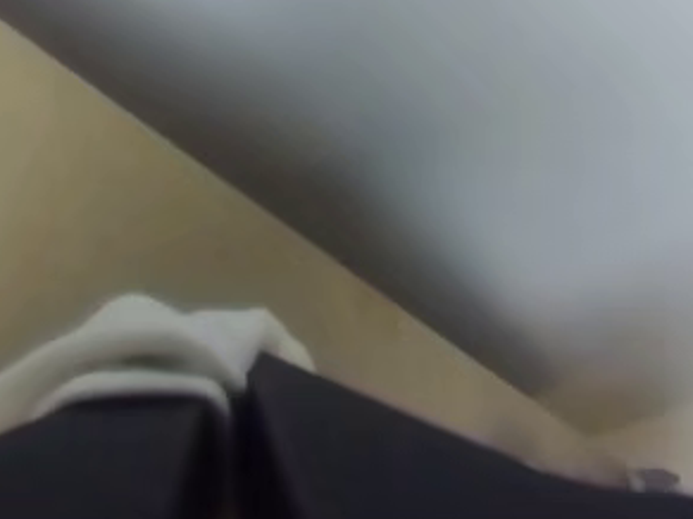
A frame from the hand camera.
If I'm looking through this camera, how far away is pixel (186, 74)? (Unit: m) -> 0.564 m
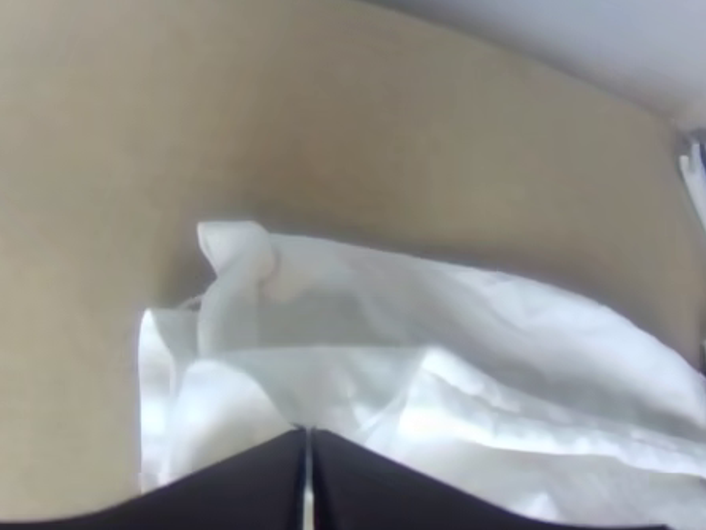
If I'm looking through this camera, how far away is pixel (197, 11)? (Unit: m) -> 0.256 m
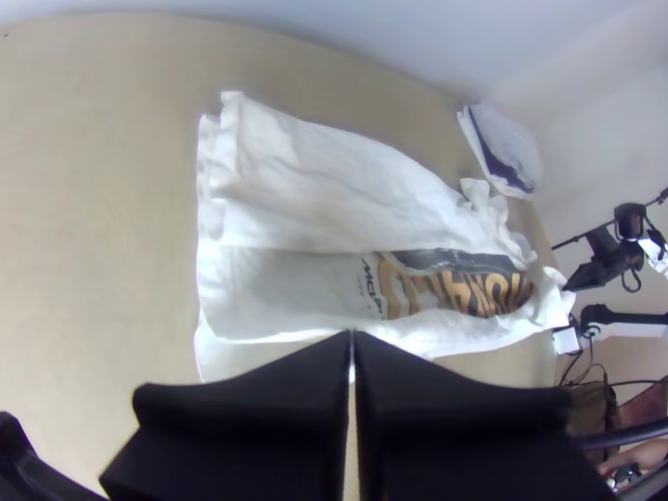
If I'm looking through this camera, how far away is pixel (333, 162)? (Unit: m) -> 0.350 m
